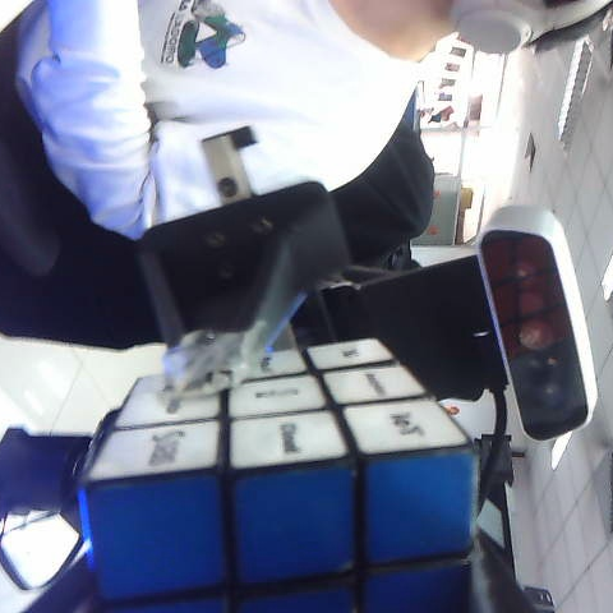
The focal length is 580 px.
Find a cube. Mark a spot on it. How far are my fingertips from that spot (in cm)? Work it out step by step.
Where the fingertips would meet: pixel (292, 540), depth ≈ 9.5 cm
Cube: pixel (291, 466), depth ≈ 8.2 cm
Forward = object depth - fingertip depth = 8.2 - 9.5 = -1.3 cm
Right of the fingertips ≈ 0.1 cm
Down from the fingertips ≈ -1.5 cm
Distance = √(forward² + right² + down²) = √((-1.3)² + 0.1² + (-1.5)²) = 2.0 cm
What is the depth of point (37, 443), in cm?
42.4
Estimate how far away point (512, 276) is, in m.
0.182
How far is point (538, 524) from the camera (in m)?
4.717
